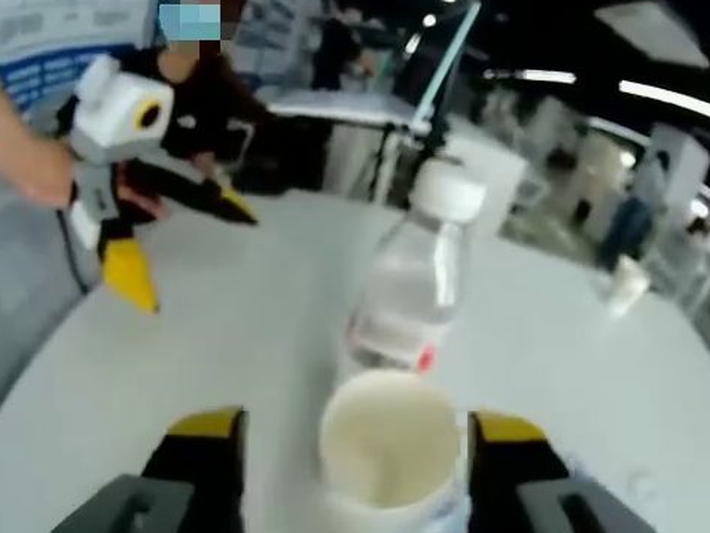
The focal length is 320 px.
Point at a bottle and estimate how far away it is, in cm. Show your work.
Position in the image: (407, 304)
Endpoints: (377, 253), (460, 285)
Size in the image = sqrt((460 - 377)^2 + (285 - 253)^2) = 89 px
True size: about 4.4 cm
Distance from the camera = focal length * true size / size in the image = 320 * 4.4 / 89 = 15.8 cm
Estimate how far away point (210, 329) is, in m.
0.253
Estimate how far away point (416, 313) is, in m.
0.147
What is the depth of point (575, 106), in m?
3.198
